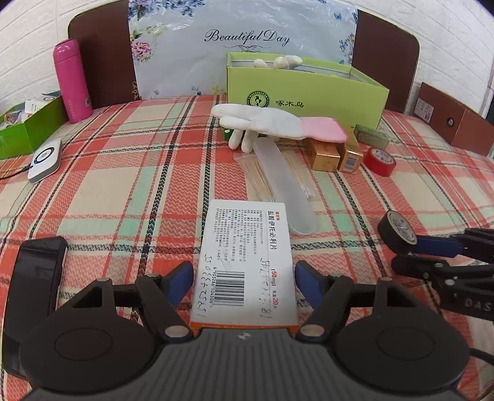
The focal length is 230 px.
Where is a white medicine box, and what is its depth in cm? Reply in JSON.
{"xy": [244, 256], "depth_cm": 14.4}
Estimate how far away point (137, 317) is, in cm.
13.5
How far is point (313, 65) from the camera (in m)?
0.410
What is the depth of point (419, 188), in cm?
26.4
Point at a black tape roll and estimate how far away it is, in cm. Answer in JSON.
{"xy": [398, 231], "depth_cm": 17.7}
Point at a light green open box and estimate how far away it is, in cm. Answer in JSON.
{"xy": [306, 93], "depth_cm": 31.7}
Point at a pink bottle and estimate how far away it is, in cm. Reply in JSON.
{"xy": [73, 80], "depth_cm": 32.6}
